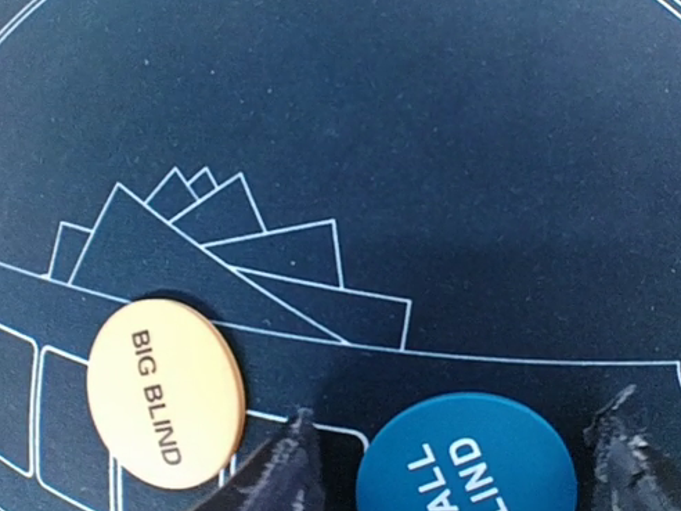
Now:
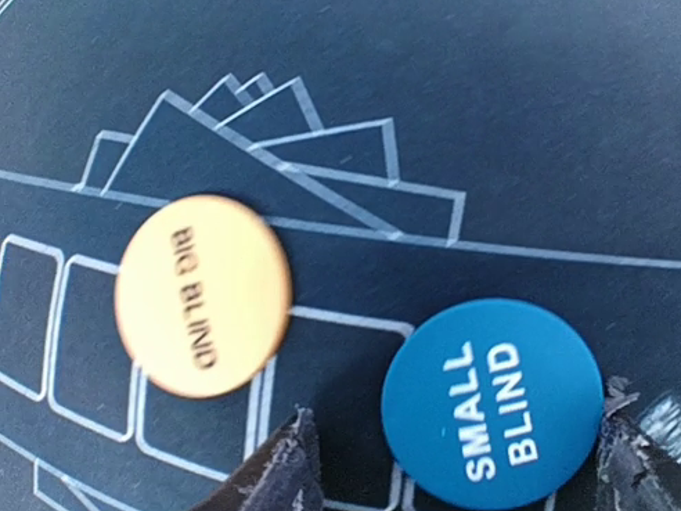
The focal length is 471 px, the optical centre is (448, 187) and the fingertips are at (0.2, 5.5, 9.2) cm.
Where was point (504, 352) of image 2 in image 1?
[465, 446]
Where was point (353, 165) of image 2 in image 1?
[302, 268]
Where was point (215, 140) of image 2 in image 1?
[168, 237]
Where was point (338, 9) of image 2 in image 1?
[283, 90]
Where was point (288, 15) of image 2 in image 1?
[233, 98]
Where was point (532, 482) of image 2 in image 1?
out of view
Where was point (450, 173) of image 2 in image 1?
[399, 278]
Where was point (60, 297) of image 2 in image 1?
[38, 383]
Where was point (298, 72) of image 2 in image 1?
[243, 166]
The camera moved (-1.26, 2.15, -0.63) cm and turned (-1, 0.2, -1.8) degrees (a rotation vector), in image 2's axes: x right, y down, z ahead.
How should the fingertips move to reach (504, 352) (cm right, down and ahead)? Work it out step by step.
In image 1: (465, 446)
Lens distortion: too large to triangulate
Depth by eye ≈ 9.3 cm
Right of the camera ≈ 1.2 cm
Down from the camera ≈ 3.4 cm
From the fingertips = (right, down, depth) - fingertips = (1.2, 3.4, 9.3) - (0.2, 5.5, 9.2) = (1.0, -2.1, 0.1) cm
Is that point where the fingertips would close? maybe
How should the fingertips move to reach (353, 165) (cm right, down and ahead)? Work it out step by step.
In image 1: (302, 268)
Lens distortion: small
Without the rotation = (302, 268) rotated by (1, -0.2, 1.8) degrees = (298, 255)
Disparity in y = 255 - 165 = 90 px
Pixels from centre = 255 - 187 = 68 px
Depth = (focal length * move down - pixels from centre * move ahead) / disparity = (471 * 2.15 - 68 * (-0.63)) / 90 = (1012.65 - (-42.84)) / 90 = 1055.49 / 90 = 11.7 cm
Right of the camera = (x - centre x) * depth / focal length = (353 - 448) * 11.7 / 471 = -2.4 cm
Down from the camera = (y - centre y) * depth / focal length = (165 - 187) * 11.7 / 471 = -0.5 cm
From the fingertips = (right, down, depth) - fingertips = (-2.4, -0.5, 11.7) - (0.2, 5.5, 9.2) = (-2.6, -6.0, 2.5) cm
Is that point where the fingertips would close? no
